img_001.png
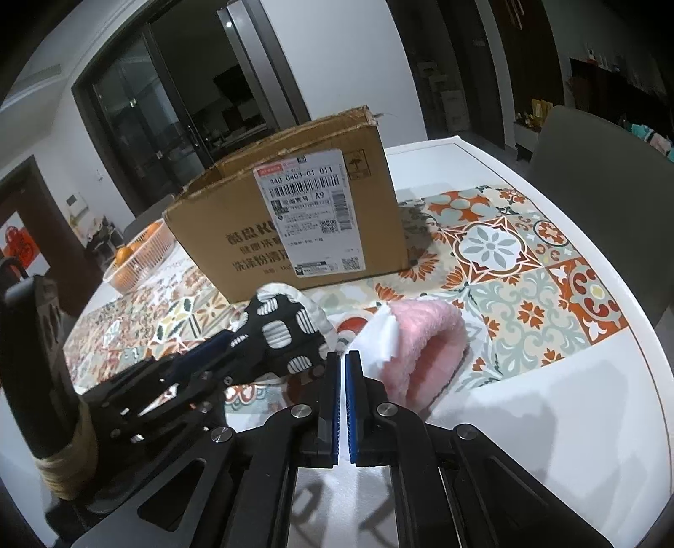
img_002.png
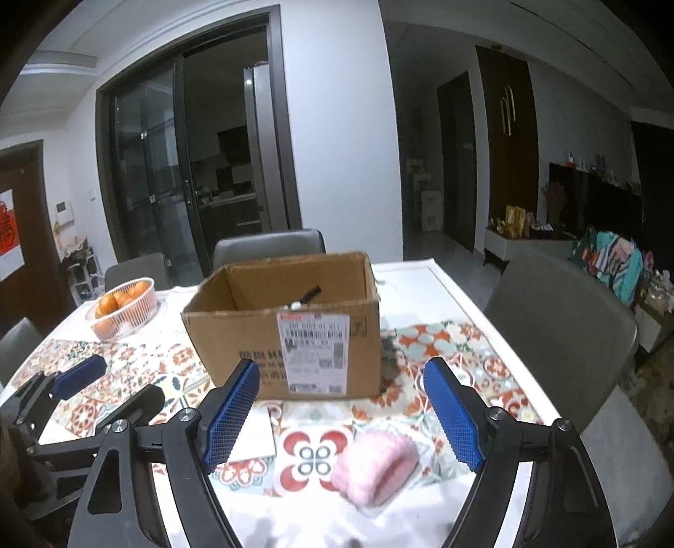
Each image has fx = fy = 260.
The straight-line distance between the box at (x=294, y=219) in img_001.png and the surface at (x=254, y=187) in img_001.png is 46 mm.
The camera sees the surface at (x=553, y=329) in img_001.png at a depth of 162 mm.
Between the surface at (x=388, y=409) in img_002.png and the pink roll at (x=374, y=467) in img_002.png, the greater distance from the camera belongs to the surface at (x=388, y=409) in img_002.png.
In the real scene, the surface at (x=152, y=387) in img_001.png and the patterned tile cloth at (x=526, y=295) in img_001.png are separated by 302 mm, point to point.
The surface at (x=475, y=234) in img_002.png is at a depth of 2540 mm.
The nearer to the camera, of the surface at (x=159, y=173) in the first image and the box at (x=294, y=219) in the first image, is the box at (x=294, y=219) in the first image.
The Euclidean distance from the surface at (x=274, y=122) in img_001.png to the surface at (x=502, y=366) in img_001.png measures 1730 mm.
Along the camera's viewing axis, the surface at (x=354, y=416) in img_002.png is 300 mm out.
